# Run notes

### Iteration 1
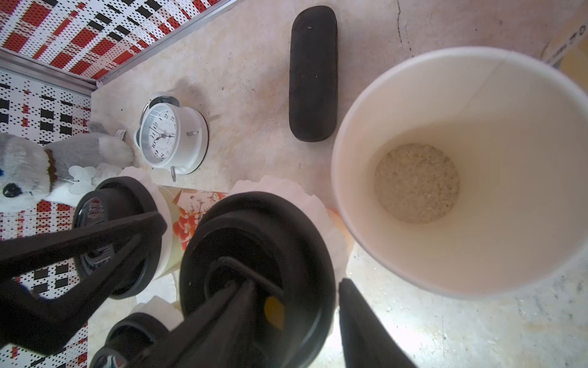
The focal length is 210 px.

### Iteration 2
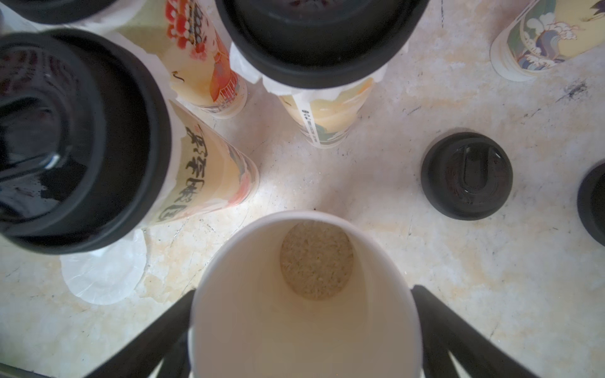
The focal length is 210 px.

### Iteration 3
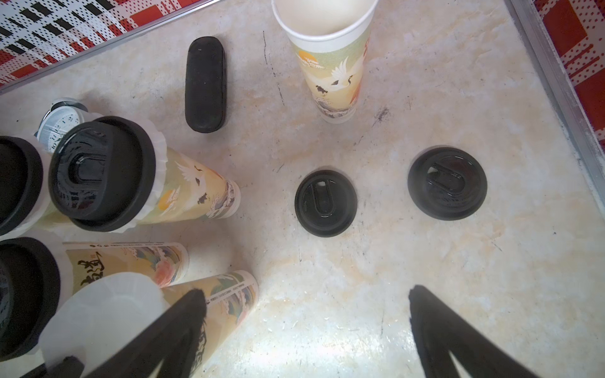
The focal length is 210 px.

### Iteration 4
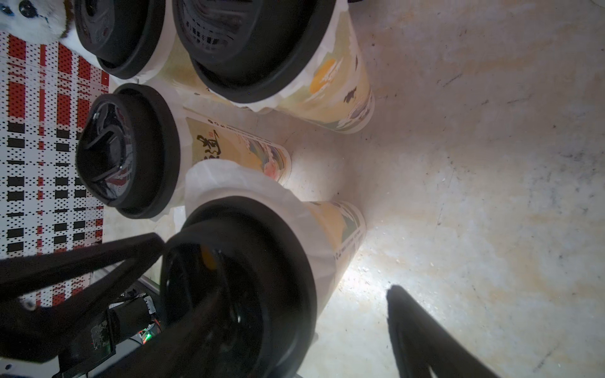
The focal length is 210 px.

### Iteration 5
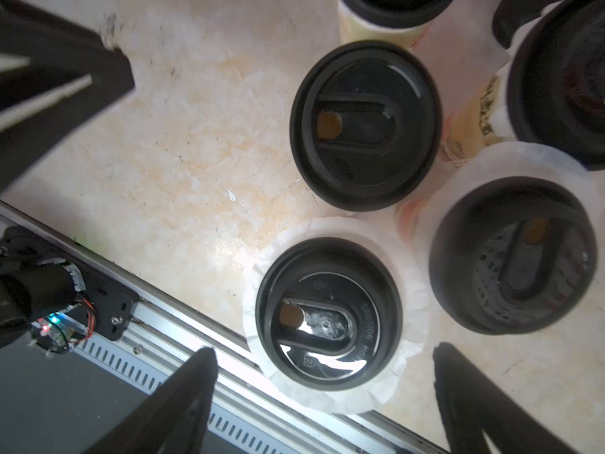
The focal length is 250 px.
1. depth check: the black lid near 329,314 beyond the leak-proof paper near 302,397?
no
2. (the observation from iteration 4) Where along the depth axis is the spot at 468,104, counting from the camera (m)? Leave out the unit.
0.204
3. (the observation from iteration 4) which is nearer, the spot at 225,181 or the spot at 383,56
spot at 225,181
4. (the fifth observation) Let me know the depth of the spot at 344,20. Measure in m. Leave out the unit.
0.173
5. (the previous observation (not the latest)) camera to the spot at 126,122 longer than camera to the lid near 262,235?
yes
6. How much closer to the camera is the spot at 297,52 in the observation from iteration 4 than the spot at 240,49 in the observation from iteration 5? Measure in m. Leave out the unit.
0.229
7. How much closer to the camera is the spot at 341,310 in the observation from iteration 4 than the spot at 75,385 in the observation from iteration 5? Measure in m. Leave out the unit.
0.141
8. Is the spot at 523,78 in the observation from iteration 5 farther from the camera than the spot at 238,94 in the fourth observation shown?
yes
